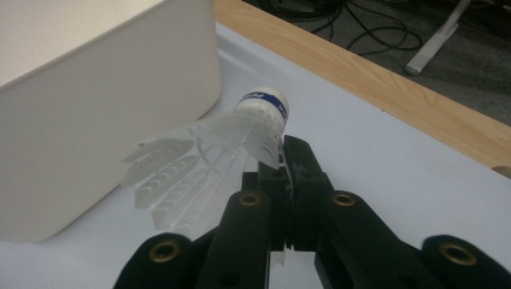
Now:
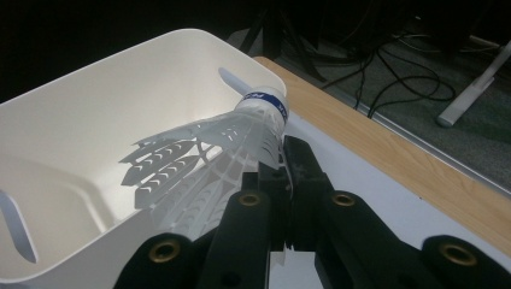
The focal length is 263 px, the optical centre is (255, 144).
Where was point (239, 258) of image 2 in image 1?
on the gripper
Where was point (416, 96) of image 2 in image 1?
[384, 47]
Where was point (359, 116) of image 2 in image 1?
[318, 40]
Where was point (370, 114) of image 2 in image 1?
hidden
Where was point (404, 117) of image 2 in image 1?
hidden
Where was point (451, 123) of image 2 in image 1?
[418, 70]
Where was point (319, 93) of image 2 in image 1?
[276, 20]
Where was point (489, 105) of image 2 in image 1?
[454, 51]
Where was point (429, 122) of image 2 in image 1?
[398, 71]
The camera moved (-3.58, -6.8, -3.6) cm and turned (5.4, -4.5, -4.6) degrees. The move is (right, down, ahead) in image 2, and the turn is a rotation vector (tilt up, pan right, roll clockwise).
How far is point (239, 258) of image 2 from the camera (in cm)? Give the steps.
Same point in image 1: it moves with the camera, so can't triangulate
Depth: about 5.3 cm
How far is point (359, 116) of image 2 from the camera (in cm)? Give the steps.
Same point in image 1: (318, 40)
Lens distortion: small
Corrected for the turn = (318, 40) rotated by (-5.4, 4.5, 4.6) degrees = (345, 72)
Shift in y = 72 - 116 = -44 px
Pixels from centre = 72 - 144 = -72 px
Depth = (focal length * move down - pixels from centre * move ahead) / shift = (263 * (-6.8) - (-72) * (-3.6)) / (-44) = (-1788.4 - 259.2) / (-44) = -2047.6 / (-44) = 46.5 cm
